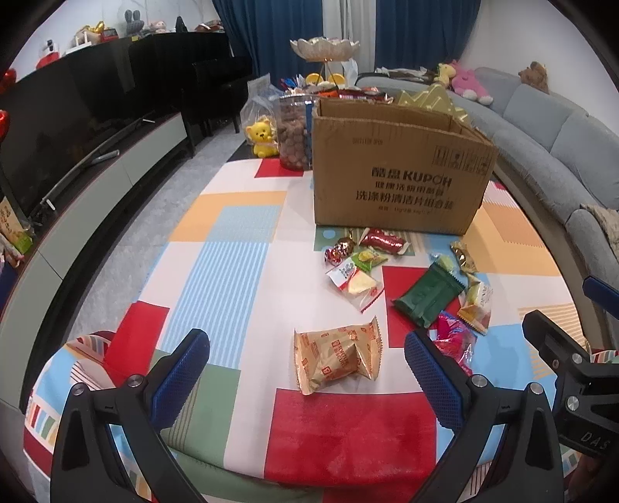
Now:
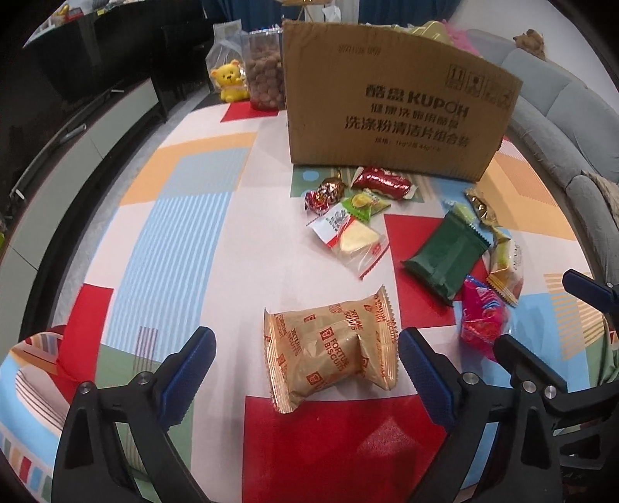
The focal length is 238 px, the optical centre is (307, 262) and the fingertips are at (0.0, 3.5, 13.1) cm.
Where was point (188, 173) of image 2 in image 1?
[232, 222]
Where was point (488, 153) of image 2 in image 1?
[470, 212]
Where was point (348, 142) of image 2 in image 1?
[358, 210]
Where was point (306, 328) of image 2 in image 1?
[323, 340]
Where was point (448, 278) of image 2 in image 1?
[425, 312]
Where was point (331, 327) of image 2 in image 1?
[338, 340]
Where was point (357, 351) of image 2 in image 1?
[354, 354]
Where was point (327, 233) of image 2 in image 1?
[339, 279]
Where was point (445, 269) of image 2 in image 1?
[424, 306]
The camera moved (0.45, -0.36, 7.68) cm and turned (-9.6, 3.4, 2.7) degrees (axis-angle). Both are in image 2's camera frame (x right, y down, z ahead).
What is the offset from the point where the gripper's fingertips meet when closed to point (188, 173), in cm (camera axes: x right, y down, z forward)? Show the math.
In image 1: (232, 222)
Lens distortion: too large to triangulate
Depth by eye ≈ 24.7 cm
Right of the camera ≈ -14.2 cm
Down from the camera ≈ -10.8 cm
Offset = (right, down, depth) - fingertips = (-14.2, -10.8, 24.7) - (0.0, 3.5, 13.1) = (-14.2, -14.3, 11.6) cm
Between the fingers? no
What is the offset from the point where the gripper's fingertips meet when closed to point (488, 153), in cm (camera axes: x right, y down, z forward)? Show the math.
In image 1: (470, 212)
Lens distortion: too large to triangulate
Depth by eye ≈ 18.6 cm
Right of the camera ≈ 20.1 cm
Down from the camera ≈ -12.1 cm
Offset = (right, down, depth) - fingertips = (20.1, -12.1, 18.6) - (0.0, 3.5, 13.1) = (20.1, -15.6, 5.5) cm
Between the fingers? no
